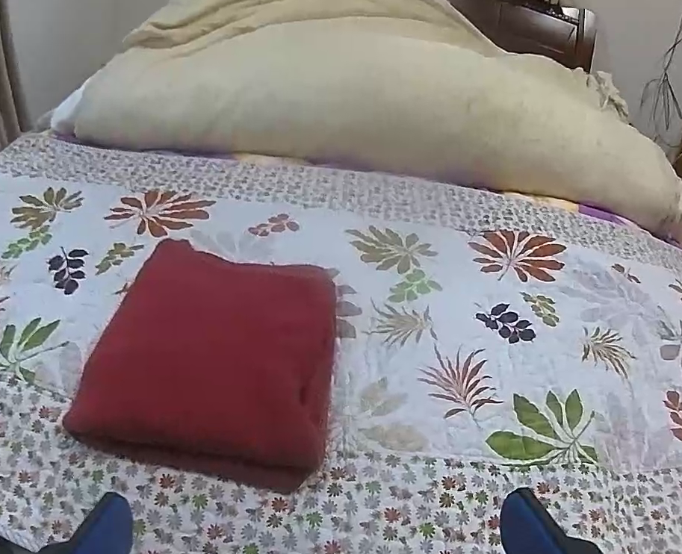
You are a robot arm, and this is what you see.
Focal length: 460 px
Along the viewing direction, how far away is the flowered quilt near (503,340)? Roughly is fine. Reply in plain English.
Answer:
Estimated at 21 inches.
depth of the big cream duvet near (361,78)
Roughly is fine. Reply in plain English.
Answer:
I'd say 33 inches.
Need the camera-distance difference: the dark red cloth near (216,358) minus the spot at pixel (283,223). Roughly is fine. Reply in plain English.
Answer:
Close to -13 inches.
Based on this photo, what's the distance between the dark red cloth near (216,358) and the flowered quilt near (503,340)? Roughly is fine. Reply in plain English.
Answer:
Looks like 13 inches.
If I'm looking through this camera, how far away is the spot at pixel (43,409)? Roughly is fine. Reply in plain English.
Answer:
Around 14 inches.
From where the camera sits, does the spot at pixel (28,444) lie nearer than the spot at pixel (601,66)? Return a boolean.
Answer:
true
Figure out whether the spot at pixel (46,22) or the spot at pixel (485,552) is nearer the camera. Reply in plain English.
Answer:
The spot at pixel (485,552) is closer.
